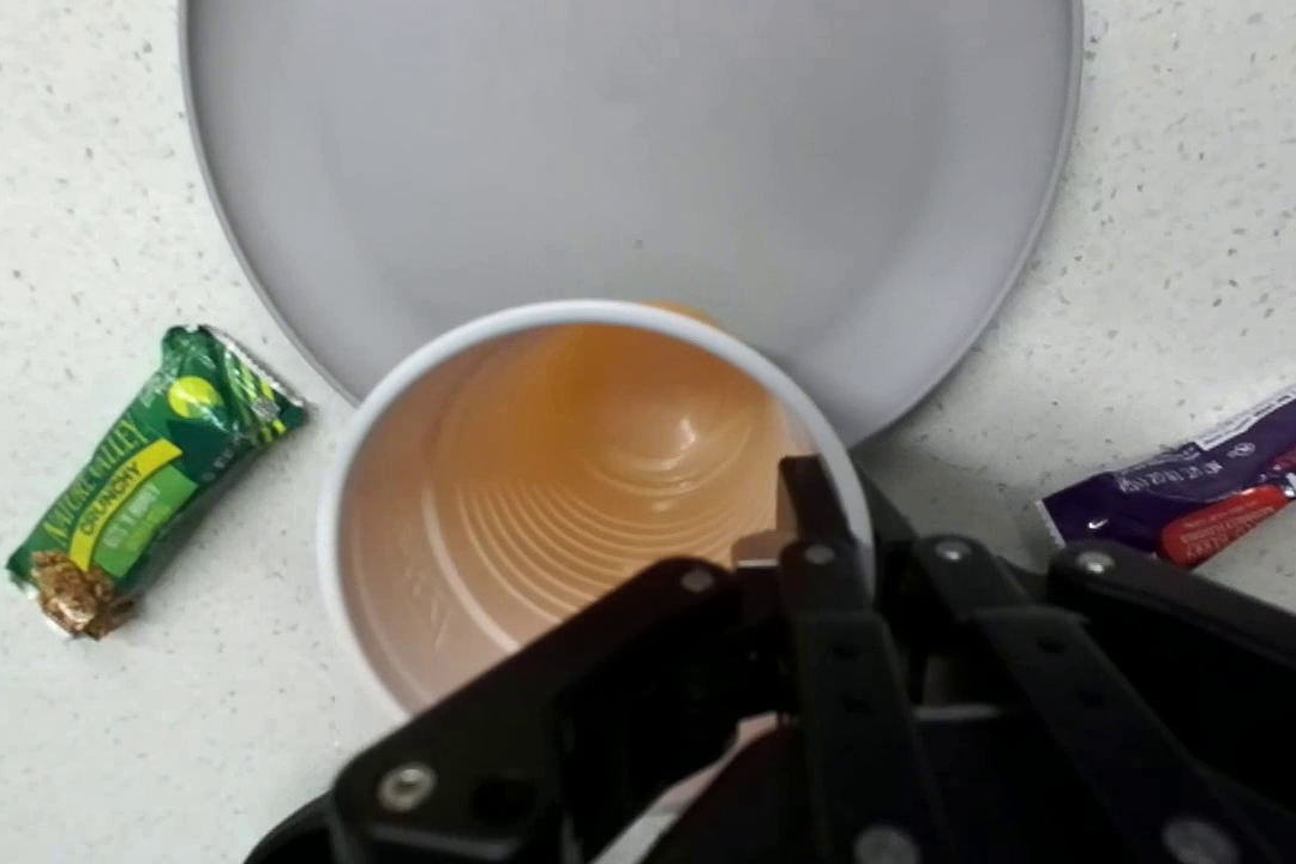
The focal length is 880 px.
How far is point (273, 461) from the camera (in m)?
0.33
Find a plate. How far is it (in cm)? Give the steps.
Position in the image: (771, 163)
Opposite edges: (223, 221), (1042, 221)
Size in the image = 1042 − 223 = 819 px
Actual size ≈ 25.6 cm
Distance from the camera = focal length × actual size ÷ size in the image = 880 × 25.6 ÷ 819 = 27.5 cm
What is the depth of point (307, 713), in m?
0.36
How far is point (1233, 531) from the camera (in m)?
0.28
